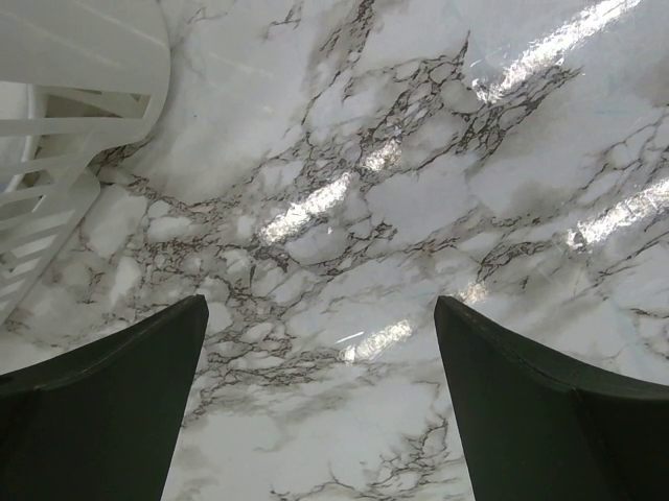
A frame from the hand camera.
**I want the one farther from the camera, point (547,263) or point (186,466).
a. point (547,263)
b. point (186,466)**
b

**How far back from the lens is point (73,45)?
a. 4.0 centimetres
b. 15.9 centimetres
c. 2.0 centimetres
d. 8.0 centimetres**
b

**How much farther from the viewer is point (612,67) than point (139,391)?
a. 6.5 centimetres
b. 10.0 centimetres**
b

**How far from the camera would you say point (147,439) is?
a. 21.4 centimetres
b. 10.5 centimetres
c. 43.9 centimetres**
b

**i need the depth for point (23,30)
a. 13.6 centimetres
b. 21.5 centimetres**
a

